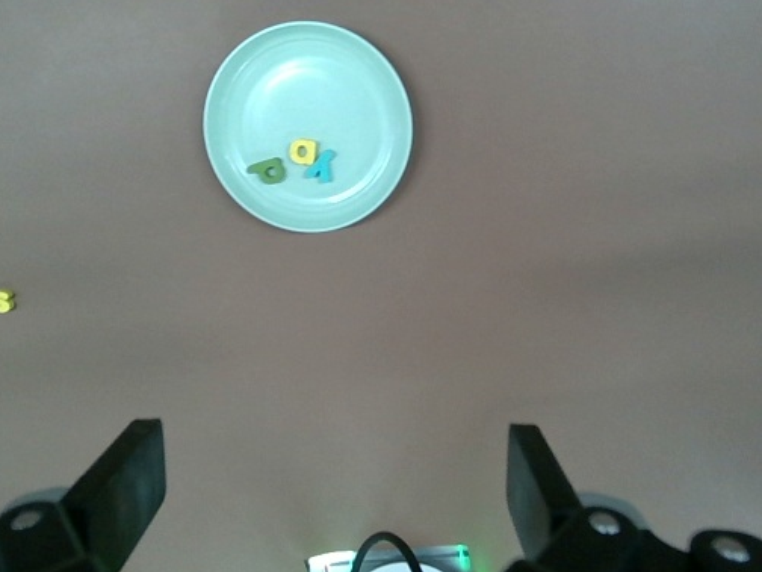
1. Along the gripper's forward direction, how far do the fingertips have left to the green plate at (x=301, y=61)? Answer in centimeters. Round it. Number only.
41
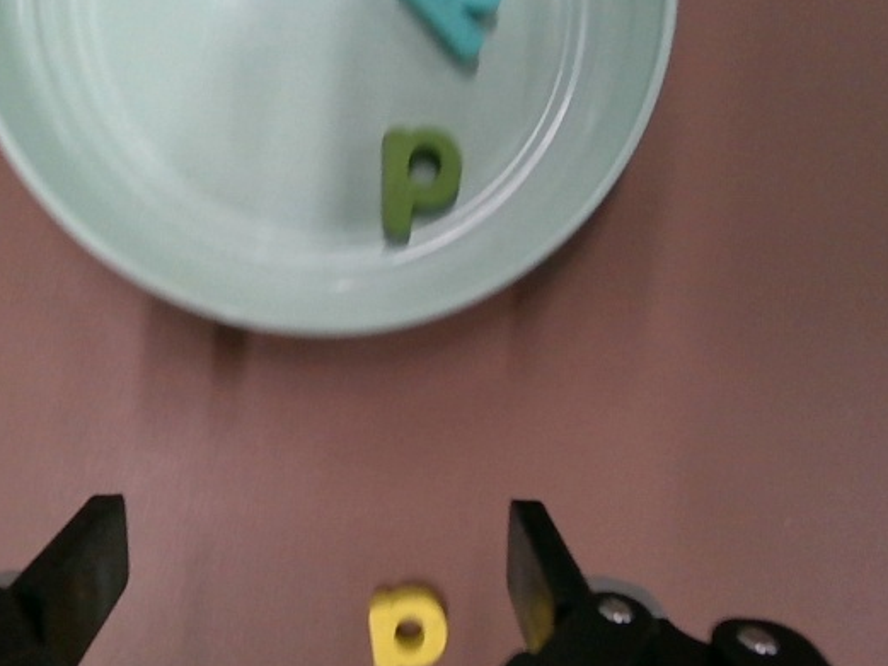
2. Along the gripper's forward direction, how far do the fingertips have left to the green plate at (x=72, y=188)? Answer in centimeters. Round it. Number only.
3
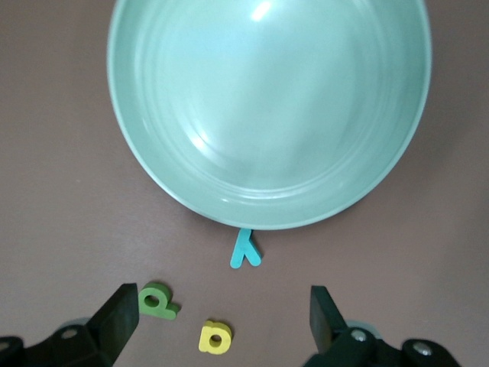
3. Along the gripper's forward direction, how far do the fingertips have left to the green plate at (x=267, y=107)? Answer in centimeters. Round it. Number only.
5
